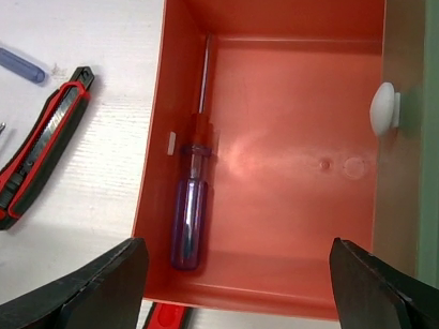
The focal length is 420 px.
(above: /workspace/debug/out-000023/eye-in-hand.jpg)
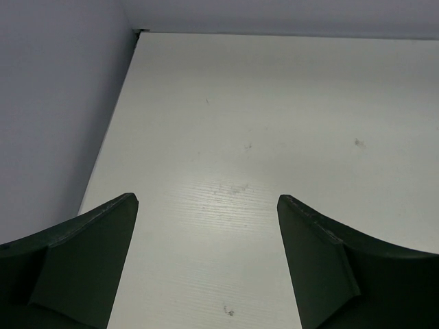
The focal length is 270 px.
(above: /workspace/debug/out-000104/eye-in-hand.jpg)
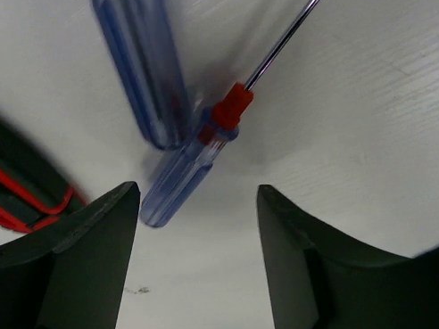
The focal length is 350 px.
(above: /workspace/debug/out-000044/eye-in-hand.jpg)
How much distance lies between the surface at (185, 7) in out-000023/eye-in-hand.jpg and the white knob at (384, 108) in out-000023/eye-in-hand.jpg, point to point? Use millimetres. Looks like 159 mm.
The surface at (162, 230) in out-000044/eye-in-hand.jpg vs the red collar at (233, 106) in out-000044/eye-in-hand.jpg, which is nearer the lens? The red collar at (233, 106) in out-000044/eye-in-hand.jpg is nearer.
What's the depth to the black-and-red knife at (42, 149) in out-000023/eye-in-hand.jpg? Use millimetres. It's roughly 372 mm from the lens.
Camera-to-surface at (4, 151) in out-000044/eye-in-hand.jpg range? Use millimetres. Depth: 135 mm.
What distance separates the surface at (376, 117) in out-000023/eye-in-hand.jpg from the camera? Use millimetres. Roughly 164 mm from the viewpoint.
